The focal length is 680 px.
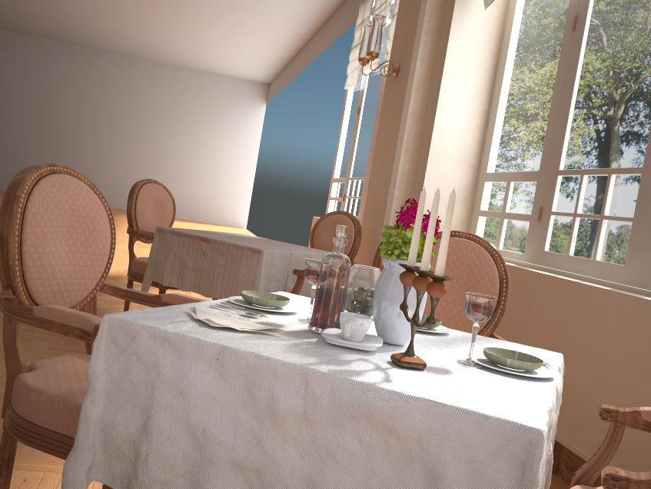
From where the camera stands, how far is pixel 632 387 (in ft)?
8.10

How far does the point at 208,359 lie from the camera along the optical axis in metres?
1.16

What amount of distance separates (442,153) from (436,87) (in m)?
0.43

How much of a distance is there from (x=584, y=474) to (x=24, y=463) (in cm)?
163

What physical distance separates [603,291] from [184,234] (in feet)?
6.95

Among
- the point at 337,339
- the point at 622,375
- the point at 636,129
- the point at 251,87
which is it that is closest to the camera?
the point at 337,339

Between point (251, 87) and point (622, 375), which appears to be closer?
point (622, 375)

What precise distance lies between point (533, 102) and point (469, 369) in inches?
114

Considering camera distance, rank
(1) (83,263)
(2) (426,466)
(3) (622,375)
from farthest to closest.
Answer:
1. (3) (622,375)
2. (1) (83,263)
3. (2) (426,466)

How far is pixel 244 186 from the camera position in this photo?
61.0 ft

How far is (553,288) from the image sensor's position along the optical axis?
3060 mm

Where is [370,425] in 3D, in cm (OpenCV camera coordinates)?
(7, 28, 105)

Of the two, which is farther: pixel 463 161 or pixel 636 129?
pixel 463 161

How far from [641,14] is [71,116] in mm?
16684

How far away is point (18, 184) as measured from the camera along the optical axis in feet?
5.41

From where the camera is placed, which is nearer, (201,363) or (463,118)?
(201,363)

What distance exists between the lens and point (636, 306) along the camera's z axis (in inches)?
99.0

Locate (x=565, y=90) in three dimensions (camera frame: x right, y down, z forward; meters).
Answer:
(1.23, -0.79, 3.50)

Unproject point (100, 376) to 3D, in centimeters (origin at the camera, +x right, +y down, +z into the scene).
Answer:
(-41, 24, 123)

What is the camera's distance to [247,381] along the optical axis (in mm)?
1129

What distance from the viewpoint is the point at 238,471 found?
3.70 feet

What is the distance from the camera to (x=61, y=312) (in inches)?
57.5

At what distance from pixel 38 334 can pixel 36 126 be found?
15245mm
